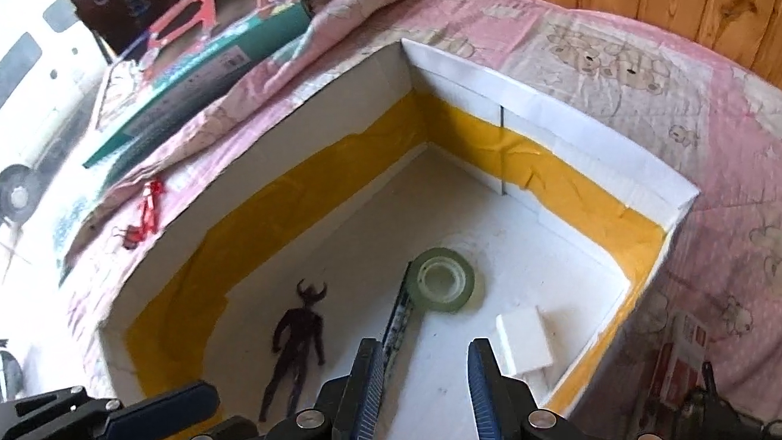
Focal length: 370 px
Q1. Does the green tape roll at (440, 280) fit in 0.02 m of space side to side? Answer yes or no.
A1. No

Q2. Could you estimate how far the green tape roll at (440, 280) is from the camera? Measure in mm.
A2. 268

